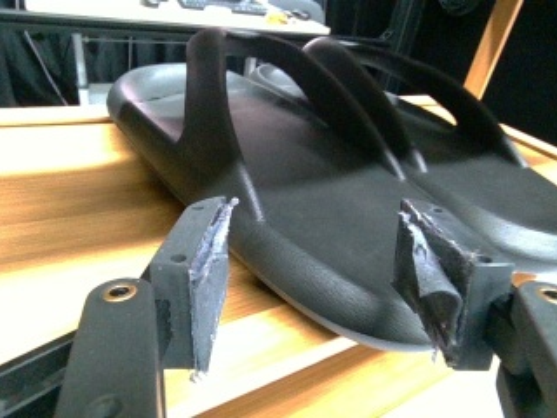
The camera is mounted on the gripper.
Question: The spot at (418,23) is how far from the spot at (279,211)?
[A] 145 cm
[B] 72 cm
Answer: A

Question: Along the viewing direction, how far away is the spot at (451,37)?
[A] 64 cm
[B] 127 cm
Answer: B

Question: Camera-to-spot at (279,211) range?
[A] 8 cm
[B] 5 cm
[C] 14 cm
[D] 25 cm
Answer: C

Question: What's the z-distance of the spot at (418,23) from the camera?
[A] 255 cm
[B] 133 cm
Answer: B

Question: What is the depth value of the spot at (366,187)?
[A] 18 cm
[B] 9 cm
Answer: A

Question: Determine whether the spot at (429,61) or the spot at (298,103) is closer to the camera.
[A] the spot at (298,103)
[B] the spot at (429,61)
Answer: A

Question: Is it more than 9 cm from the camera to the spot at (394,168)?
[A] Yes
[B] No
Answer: A

